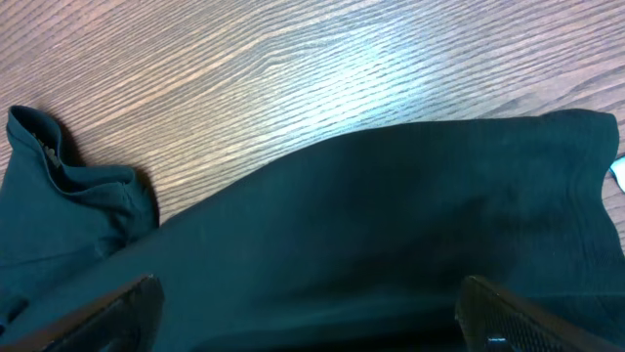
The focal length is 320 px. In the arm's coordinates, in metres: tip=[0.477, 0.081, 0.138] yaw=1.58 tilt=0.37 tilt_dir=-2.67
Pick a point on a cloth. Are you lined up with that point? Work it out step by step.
Cloth: pixel (319, 258)
Where the gripper would land: (342, 206)
Error right in the image ≈ -0.016 m
Error up in the image ≈ -0.040 m
Image right, in the arm's axes = (cos(yaw), sin(yaw)) = (cos(1.58), sin(1.58)) = (-0.009, 1.000)
Image up, in the arm's axes = (-sin(yaw), cos(yaw)) = (-1.000, -0.009)
Move = error right × image right + error up × image up = -0.016 × (-0.009, 1.000) + (-0.040) × (-1.000, -0.009) = (0.040, -0.016) m
Goal = tip + move = (0.477, 0.081) + (0.040, -0.016) = (0.517, 0.065) m
Length of the move = √(0.040² + (-0.016)²) = 0.043 m
Lined up (within 0.02 m)? 0.043 ≥ 0.02, so no
